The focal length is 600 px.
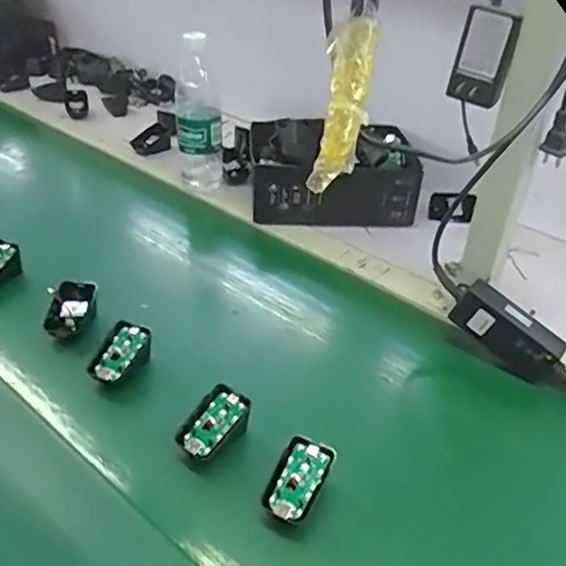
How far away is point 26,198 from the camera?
133.0cm

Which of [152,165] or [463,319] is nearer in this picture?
[463,319]

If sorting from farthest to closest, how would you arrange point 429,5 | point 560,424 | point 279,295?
point 429,5 > point 279,295 > point 560,424

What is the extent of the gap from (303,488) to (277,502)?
0.079 ft

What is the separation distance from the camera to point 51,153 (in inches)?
48.81

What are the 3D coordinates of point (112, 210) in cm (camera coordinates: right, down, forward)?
(-38.6, -16.3, 136.4)

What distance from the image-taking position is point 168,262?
833 millimetres

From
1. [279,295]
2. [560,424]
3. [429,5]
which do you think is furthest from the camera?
[429,5]

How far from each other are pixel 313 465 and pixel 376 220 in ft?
1.525

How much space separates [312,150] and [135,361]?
0.439 meters

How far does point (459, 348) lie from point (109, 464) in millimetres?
406

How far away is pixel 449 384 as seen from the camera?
671mm

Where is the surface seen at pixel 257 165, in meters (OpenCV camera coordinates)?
(-0.036, -0.165, 0.849)

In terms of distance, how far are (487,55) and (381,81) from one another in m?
0.743

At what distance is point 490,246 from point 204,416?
13.74 inches

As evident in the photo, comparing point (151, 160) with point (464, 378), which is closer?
point (464, 378)

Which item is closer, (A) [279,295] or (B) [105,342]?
(B) [105,342]

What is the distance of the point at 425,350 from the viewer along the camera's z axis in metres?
0.696

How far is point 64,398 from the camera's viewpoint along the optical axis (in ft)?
2.049

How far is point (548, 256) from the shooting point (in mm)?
839

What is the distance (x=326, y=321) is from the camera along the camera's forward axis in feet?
2.319

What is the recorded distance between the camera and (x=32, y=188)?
1.302 meters

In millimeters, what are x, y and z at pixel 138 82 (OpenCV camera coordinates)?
(-322, -448, 1351)
